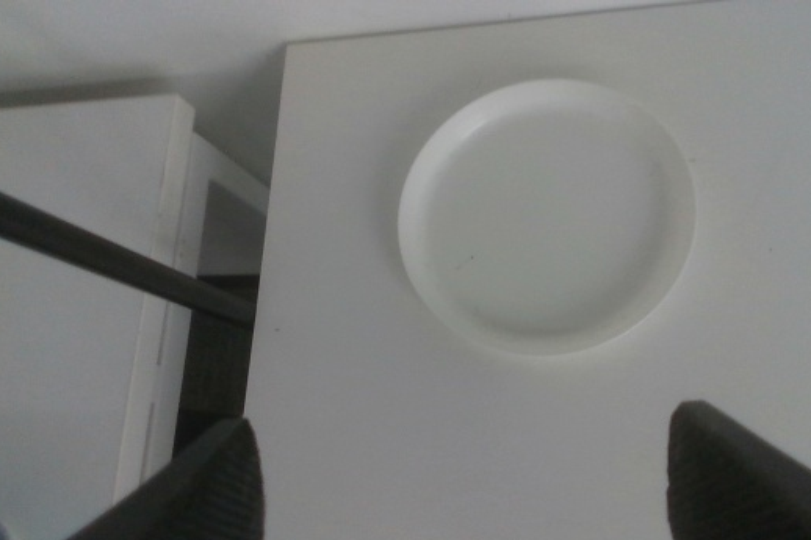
In the gripper's forward direction, the gap from the tips to the dark bar near 88,252 measures 23 centimetres.
The separation between the fingertips and the white bowl near 548,215 measures 35 centimetres.
The lateral move that lines the hand up with the dark bar near 88,252 is 18 centimetres left.
